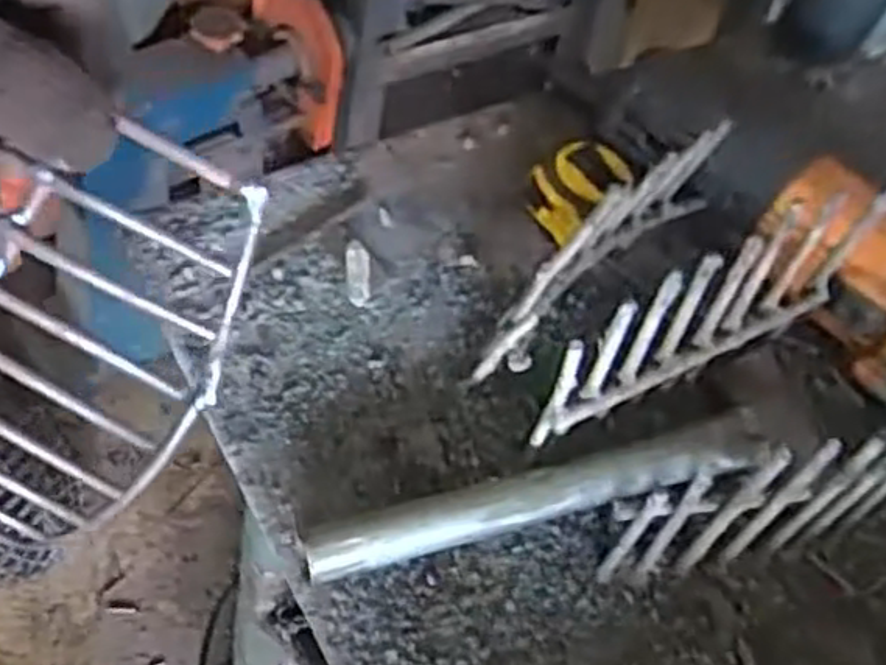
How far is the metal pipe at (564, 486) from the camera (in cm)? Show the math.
Edges: (305, 562), (759, 434)
Actual size ≈ 20.6 cm
Size in pixels = sqrt((759 - 305)^2 + (562 - 434)^2) = 472 px
Focal length ≈ 1020 px
Distance = focal length * actual size / size in pixels = 1020 * 20.6 / 472 = 44.5 cm
